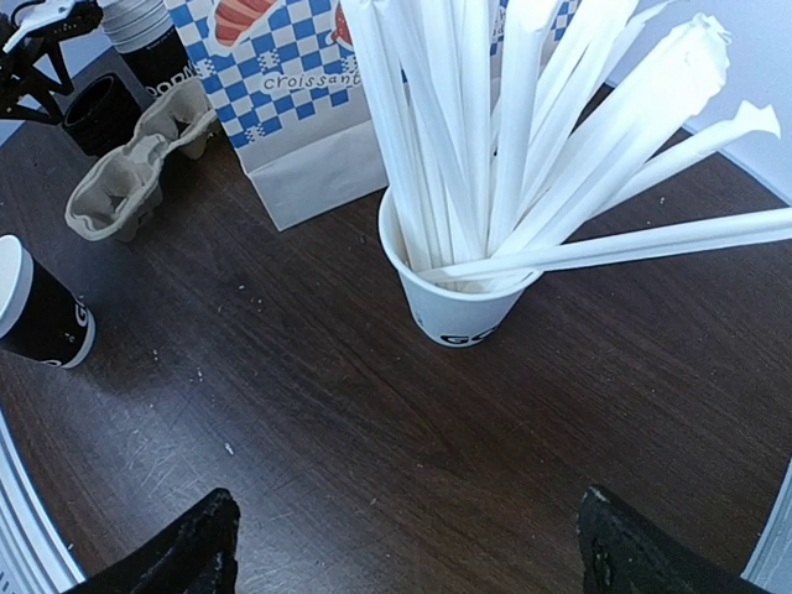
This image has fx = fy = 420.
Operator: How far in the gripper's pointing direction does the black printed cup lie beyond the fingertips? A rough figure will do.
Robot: About 150mm.
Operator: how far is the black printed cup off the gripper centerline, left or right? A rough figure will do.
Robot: Roughly 277mm left.
